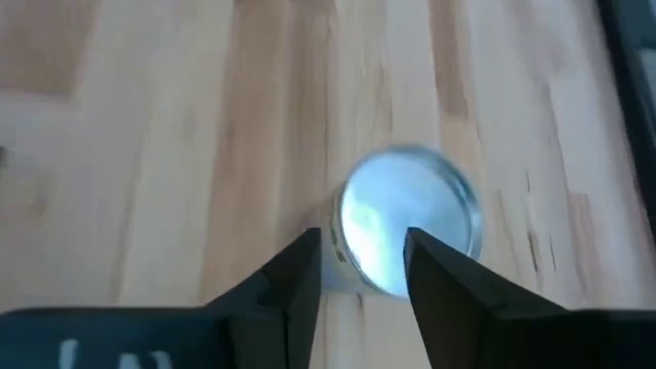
Along the tool's pointing axis, how far past the tip is the can?
Estimated 2.7 centimetres.

How much up or down, in gripper terms, separates the jaws' aim from the can?
You need 0.8 centimetres up.

The can — left of the gripper or not? Return a boolean.
False

